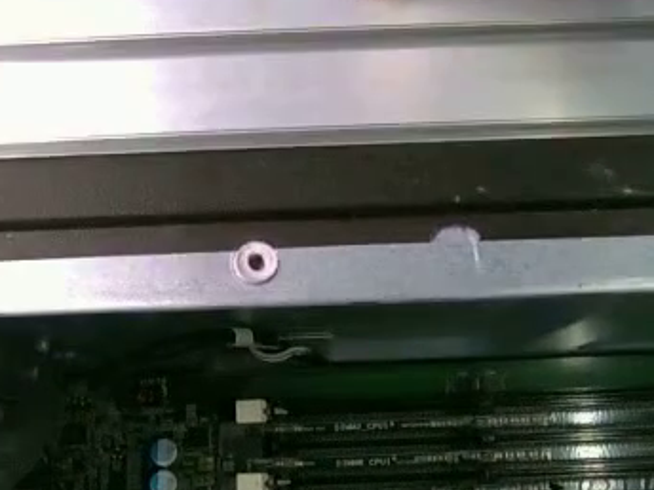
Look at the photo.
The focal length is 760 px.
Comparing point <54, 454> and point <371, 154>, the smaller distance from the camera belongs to point <371, 154>.
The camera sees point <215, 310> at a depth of 87 mm.
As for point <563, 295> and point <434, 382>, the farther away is point <434, 382>.
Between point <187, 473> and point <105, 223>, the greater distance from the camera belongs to point <187, 473>.
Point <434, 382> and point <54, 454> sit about 117 mm from each other.
